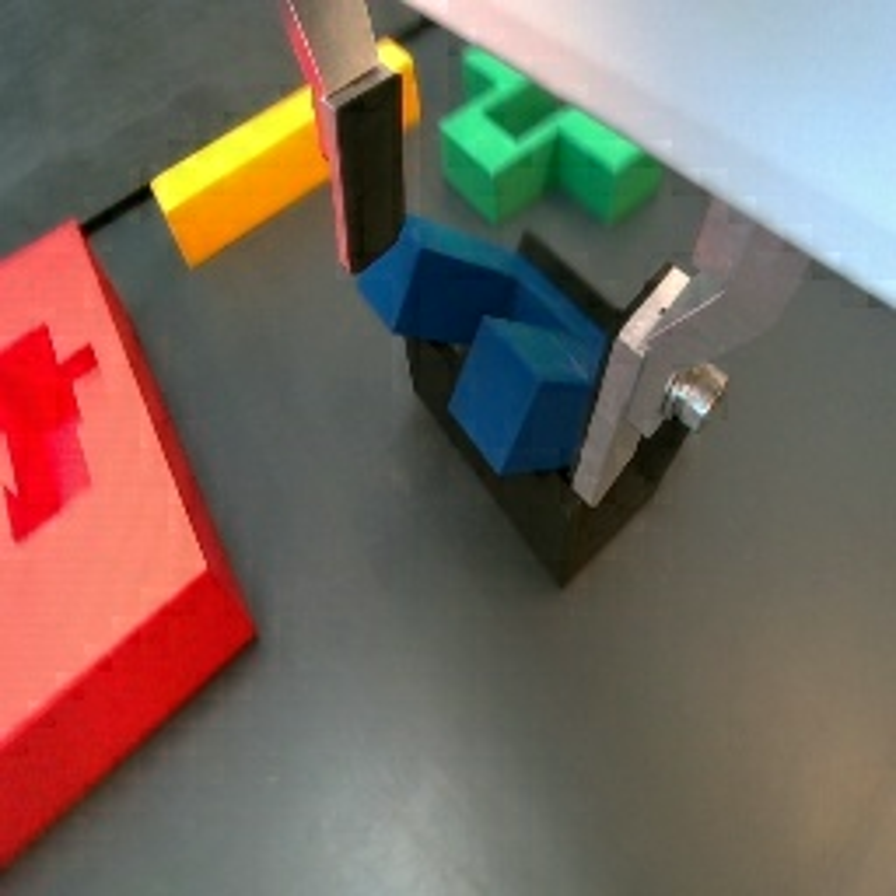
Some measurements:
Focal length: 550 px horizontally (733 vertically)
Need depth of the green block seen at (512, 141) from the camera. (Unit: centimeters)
35.3 centimetres
